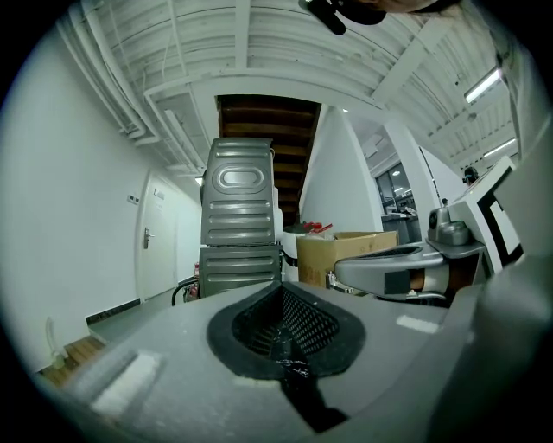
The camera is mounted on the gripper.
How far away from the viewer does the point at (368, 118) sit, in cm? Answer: Roughly 125.0 cm from the viewpoint.
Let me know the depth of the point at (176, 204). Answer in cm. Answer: Its depth is about 236.3 cm.
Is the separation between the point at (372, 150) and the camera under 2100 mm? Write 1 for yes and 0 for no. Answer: 0
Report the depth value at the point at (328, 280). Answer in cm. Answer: 52.3 cm from the camera.
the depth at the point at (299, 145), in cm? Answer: Around 173.5 cm.
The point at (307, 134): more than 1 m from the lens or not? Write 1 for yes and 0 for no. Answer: 1
